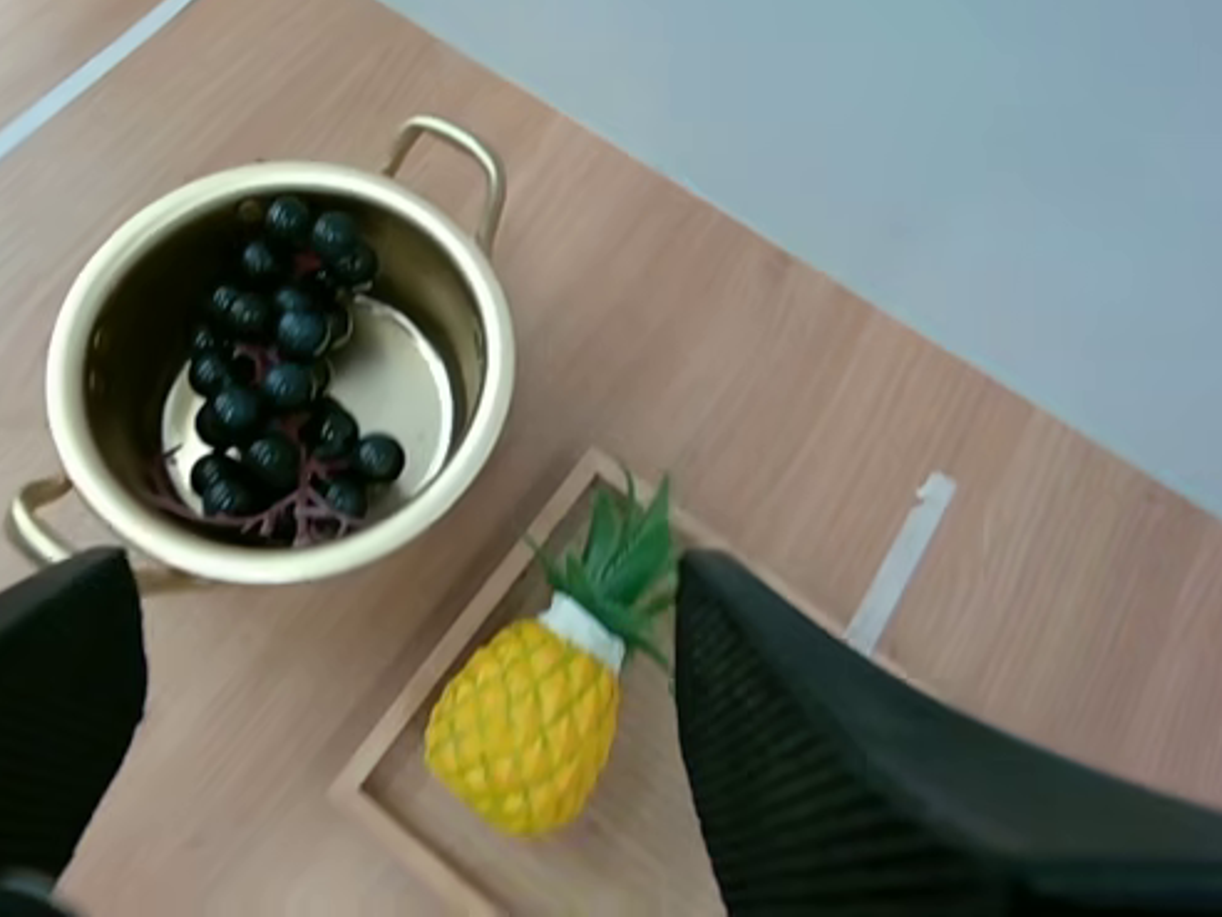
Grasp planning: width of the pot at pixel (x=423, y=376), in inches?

6.4 in

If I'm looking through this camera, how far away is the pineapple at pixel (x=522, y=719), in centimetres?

29.8 cm

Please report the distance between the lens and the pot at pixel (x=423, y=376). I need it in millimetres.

410 mm

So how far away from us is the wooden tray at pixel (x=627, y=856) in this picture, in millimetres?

334 mm

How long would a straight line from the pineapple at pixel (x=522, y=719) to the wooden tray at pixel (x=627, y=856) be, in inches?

3.2 in

